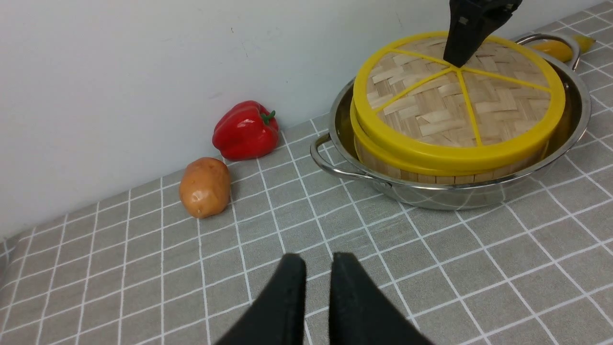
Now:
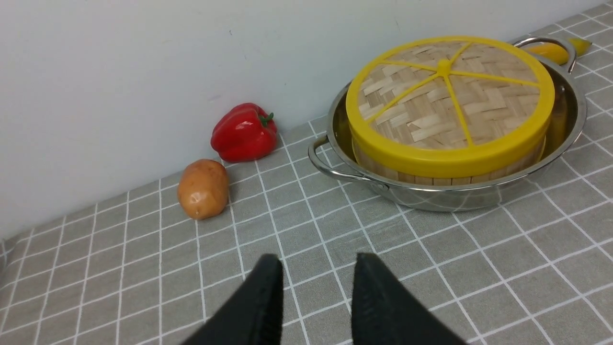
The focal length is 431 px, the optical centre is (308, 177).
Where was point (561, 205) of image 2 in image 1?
[564, 203]
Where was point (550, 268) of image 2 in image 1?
[553, 266]
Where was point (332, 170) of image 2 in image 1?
[334, 168]
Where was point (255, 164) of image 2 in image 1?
[257, 162]
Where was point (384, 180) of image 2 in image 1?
[387, 179]
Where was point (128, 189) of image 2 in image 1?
[129, 188]
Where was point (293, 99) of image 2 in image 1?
[295, 97]
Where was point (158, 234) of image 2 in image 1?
[159, 233]
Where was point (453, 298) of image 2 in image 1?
[456, 297]
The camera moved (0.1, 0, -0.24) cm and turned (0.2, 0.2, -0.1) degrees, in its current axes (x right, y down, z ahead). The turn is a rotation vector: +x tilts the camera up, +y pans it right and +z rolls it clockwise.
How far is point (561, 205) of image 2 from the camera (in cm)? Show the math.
Match in image 1: (564, 203)
Lens distortion: small
With the camera's turn undone = (564, 203) rotated by (-0.2, -0.2, 0.1) degrees = (562, 205)
Shift in x = 562 − 561 = 1 px, too small to triangulate
Estimated depth ≈ 45.0 cm
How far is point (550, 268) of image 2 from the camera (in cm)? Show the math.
Match in image 1: (553, 266)
Lens distortion: small
With the camera's turn undone = (553, 266) rotated by (-0.2, -0.2, 0.1) degrees = (551, 268)
Shift in x = 551 − 550 = 1 px, too small to triangulate
Estimated depth ≈ 40.2 cm
